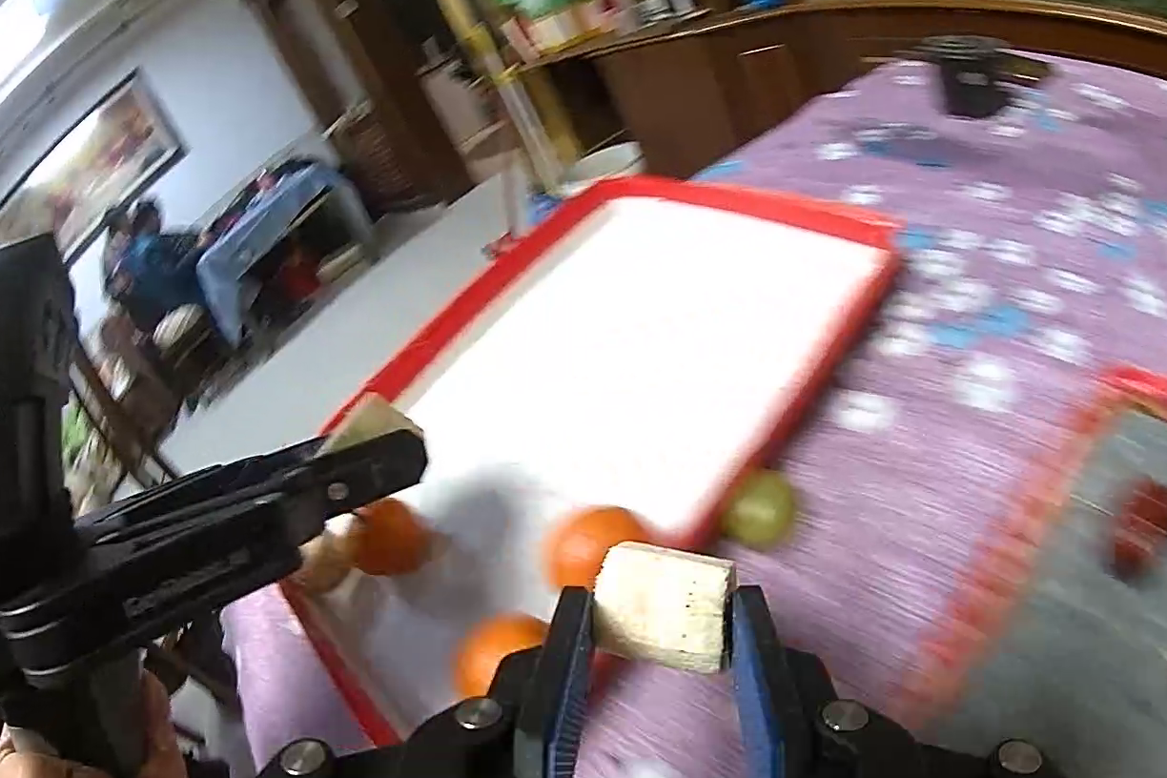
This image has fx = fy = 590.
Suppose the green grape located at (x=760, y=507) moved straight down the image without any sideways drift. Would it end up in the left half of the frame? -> no
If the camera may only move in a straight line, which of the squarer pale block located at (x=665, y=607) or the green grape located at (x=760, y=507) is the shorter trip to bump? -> the squarer pale block
